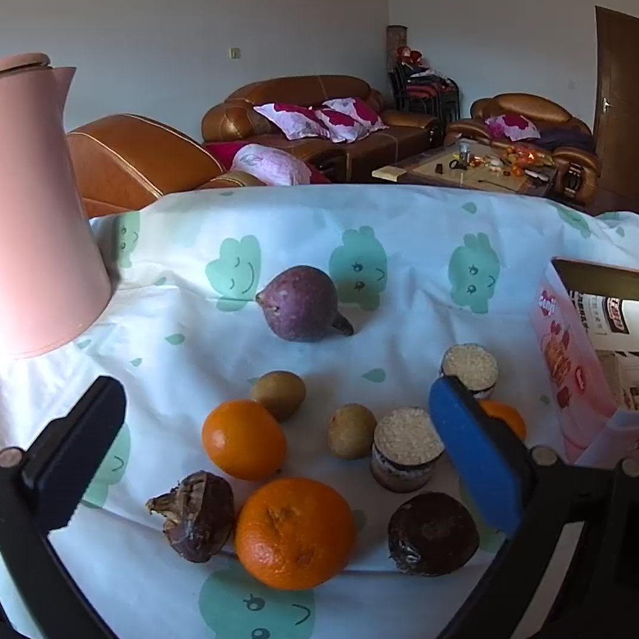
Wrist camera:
[request] Is the horizontal gap from the pink kettle to the right edge bigger than half the image width?
[reply] yes
[request] A scan reads the image's pixels row by row starting from the top. Which does it reach first, the pink kettle or the shrivelled dark fruit at (197,515)?
[reply] the pink kettle
[request] If the pink kettle were pushed directly toward the centre of the photo, which way would it move in the image, left or right?
[reply] right
[request] Suppose the robot spins its wrist half a turn around the camera's viewing axis. Would the purple passion fruit at (300,304) then appear left or right of the shrivelled dark fruit at (197,515)?
[reply] left
[request] Moving the purple passion fruit at (300,304) only sideways to close the gap with the shrivelled dark fruit at (197,515), does it go left or right?
[reply] left
[request] In a camera frame with z pointing forward, is the z-offset from the purple passion fruit at (300,304) to the shrivelled dark fruit at (197,515) negative or positive?
[reply] negative
